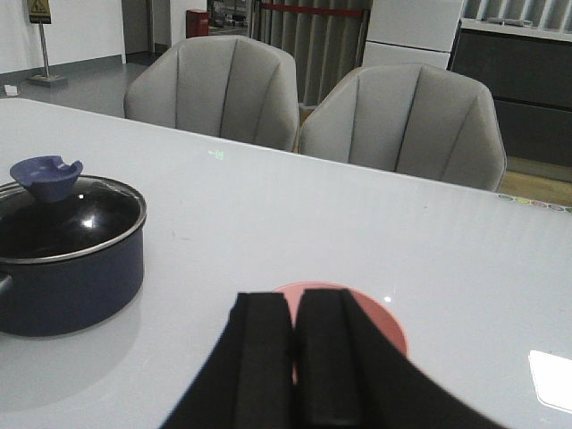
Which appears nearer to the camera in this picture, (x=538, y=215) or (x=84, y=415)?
(x=84, y=415)

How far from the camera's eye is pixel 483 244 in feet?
2.135

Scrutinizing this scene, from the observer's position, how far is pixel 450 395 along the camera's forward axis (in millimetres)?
72

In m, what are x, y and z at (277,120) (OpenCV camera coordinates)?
(-0.030, -0.214, 1.099)

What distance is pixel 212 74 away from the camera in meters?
1.205

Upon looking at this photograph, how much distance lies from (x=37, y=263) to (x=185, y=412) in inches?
13.73

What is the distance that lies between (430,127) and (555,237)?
0.457m

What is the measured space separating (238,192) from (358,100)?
1.691ft

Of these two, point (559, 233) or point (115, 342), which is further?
point (559, 233)

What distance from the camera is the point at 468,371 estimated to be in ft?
1.404

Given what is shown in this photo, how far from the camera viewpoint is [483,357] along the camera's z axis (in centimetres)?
44.6

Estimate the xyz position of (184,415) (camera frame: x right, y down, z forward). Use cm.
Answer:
(-1.7, 3.3, 6.9)

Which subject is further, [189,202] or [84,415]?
[189,202]

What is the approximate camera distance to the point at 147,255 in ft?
1.779

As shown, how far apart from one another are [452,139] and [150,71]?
79.3cm

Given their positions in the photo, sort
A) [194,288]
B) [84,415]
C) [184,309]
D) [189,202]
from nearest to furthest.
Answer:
[84,415], [184,309], [194,288], [189,202]

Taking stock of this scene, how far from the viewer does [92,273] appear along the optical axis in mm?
395

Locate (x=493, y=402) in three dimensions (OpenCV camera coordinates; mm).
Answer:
(184, 178, 398)

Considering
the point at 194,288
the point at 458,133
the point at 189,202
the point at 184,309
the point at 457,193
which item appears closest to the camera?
the point at 184,309

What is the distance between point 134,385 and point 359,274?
0.291 meters

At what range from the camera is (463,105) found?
103.0cm

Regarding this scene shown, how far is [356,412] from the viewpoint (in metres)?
0.075

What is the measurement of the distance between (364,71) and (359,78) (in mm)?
26
